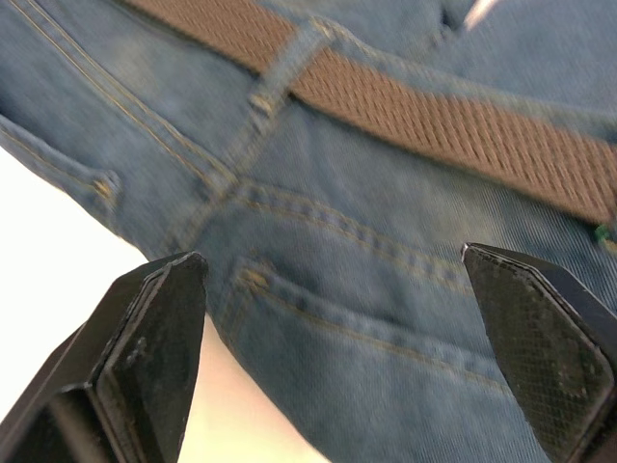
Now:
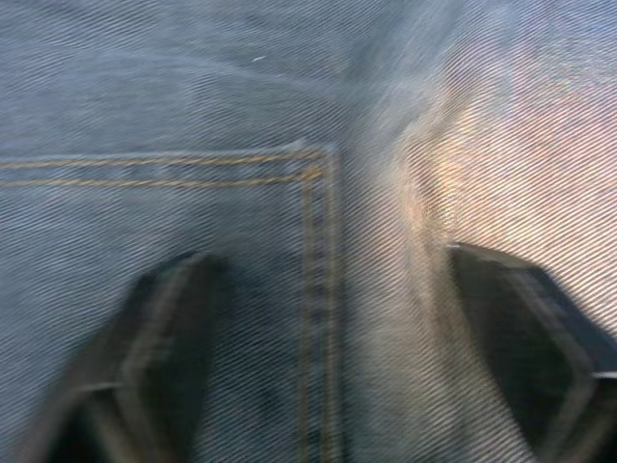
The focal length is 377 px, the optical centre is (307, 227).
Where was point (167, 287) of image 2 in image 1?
on the gripper
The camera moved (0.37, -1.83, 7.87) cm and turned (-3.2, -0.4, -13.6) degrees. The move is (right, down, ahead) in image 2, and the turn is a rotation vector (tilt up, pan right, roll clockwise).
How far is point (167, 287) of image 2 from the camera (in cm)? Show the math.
Same point in image 1: it moves with the camera, so can't triangulate
Depth by eye ≈ 7.0 cm
